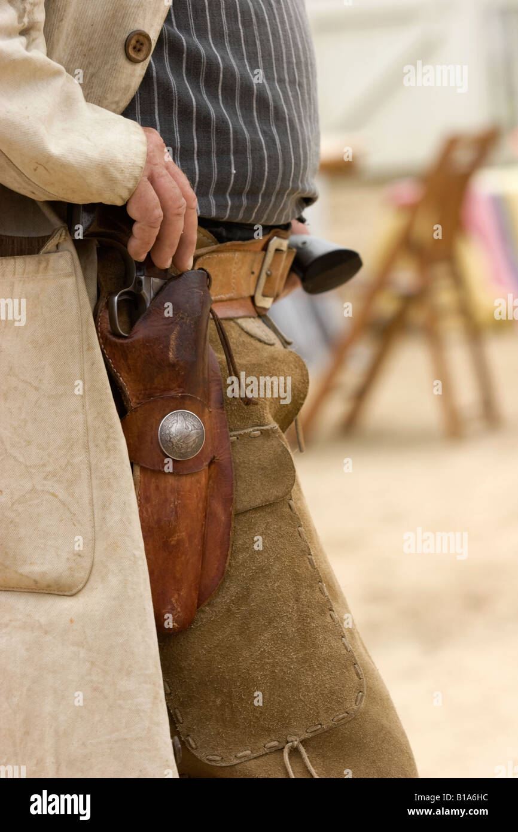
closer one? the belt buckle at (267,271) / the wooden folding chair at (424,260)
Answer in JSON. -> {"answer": "belt buckle"}
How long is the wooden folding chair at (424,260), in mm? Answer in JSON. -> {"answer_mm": 765}
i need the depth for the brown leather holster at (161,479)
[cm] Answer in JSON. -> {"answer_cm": 104.0}
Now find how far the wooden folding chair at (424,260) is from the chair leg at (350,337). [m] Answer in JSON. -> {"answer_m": 0.266}
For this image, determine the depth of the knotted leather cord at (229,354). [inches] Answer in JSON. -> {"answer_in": 43.4}
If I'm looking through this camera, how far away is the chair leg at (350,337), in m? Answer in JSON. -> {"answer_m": 3.626}
